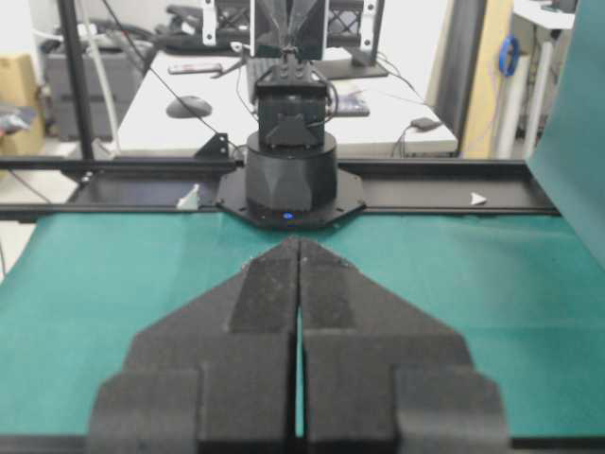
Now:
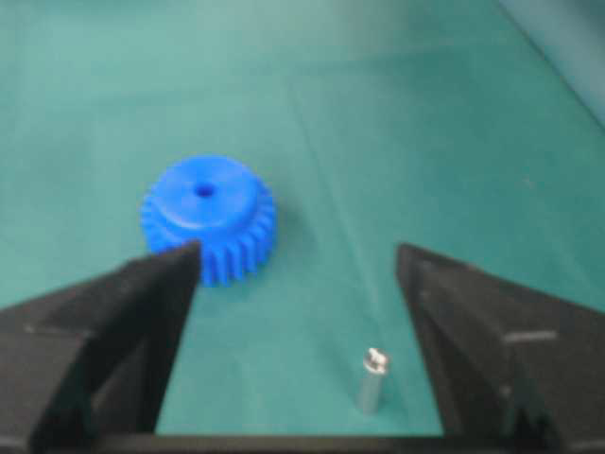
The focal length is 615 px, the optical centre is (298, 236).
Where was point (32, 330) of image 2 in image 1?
on the gripper
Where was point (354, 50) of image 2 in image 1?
[494, 318]
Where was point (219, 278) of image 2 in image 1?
out of view
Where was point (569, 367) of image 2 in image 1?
on the gripper
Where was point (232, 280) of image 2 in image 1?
out of view
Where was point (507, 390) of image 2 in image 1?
on the gripper
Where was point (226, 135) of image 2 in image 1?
hidden
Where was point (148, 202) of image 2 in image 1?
hidden
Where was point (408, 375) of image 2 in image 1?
out of view
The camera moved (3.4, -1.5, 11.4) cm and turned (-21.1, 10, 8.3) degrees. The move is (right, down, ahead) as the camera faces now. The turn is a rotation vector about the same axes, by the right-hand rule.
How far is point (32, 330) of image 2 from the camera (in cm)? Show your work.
Match in image 1: it moves with the camera, so can't triangulate
Depth by eye: about 9.5 cm
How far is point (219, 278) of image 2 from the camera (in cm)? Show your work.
Match in image 1: out of view, so can't triangulate
Depth by eye: about 36.8 cm
